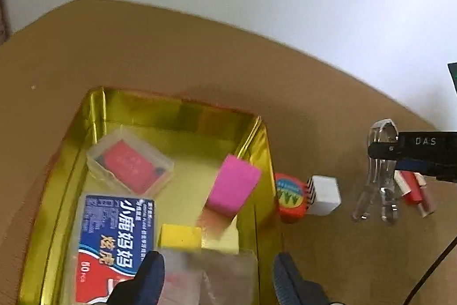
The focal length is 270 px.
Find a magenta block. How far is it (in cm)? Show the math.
Pixel: (238, 177)
Edges: (215, 179), (249, 195)
Apparent size = sqrt((249 - 215)^2 + (195 - 179)^2) = 38 px
Real size: about 3.1 cm
Distance = focal length * real size / apparent size = 270 * 3.1 / 38 = 22.0 cm
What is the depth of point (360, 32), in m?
0.430
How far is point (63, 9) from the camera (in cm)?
41.2
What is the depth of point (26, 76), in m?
0.287
